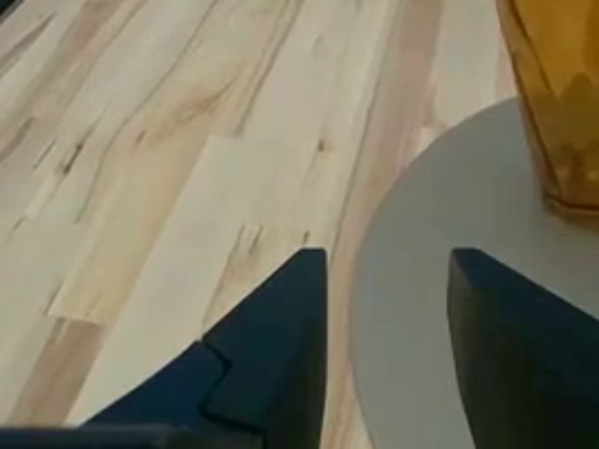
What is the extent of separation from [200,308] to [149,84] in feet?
0.666

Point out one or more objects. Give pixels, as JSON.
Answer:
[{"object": "glass", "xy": [586, 41]}]

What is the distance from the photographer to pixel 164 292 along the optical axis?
1.254 ft

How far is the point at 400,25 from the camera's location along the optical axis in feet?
1.755

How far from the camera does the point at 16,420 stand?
340mm

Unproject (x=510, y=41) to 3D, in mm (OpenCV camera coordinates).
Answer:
(96, -84, 323)

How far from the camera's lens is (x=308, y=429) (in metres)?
0.086

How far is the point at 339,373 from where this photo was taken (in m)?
0.341

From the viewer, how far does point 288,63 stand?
0.512 meters

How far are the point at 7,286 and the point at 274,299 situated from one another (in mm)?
343

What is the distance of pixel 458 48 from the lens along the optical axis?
0.508 metres

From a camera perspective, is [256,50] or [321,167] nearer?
[321,167]

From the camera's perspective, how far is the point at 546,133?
1.138 feet

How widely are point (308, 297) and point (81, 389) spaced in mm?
286

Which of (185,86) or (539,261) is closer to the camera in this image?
(539,261)

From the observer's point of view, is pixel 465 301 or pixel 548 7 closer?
pixel 465 301

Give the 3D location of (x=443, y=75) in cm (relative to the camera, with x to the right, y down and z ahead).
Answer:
(9.8, -10.2, 48.8)

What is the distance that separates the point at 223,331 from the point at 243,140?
387 millimetres
